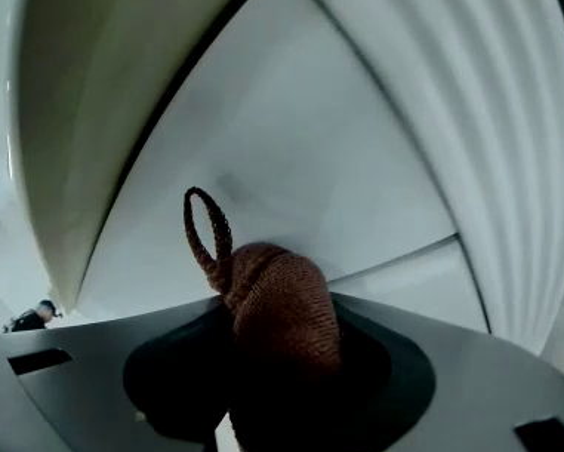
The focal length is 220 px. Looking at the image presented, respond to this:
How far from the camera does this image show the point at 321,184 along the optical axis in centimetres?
6.2

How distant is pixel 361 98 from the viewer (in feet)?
0.145

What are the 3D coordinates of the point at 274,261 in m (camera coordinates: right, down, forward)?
(-0.003, 0.014, 0.090)

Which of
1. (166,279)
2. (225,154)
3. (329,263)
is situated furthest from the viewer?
(166,279)

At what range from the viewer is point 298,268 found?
9.0 centimetres

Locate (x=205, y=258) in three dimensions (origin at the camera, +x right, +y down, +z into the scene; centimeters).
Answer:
(-3.5, 1.5, 10.0)

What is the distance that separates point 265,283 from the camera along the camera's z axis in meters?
0.086

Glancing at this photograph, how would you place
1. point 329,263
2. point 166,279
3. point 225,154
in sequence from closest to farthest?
point 225,154 < point 329,263 < point 166,279

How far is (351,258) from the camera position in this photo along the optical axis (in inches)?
3.23

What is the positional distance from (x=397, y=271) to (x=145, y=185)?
0.104 m

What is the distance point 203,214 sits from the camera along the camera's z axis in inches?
3.80

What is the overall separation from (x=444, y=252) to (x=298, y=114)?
71 mm

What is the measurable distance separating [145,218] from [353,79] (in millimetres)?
97

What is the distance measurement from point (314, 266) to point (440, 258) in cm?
4.9

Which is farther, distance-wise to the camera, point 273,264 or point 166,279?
point 166,279

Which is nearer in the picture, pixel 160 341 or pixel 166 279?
pixel 160 341

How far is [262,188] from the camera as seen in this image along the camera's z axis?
2.66 inches

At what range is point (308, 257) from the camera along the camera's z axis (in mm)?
86

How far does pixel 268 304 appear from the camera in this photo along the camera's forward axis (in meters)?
0.083

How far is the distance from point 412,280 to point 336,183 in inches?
2.25

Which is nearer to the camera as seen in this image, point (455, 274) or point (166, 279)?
point (455, 274)

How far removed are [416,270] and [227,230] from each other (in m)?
0.077

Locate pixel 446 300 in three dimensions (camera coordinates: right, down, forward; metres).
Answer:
(0.076, 0.037, 0.092)
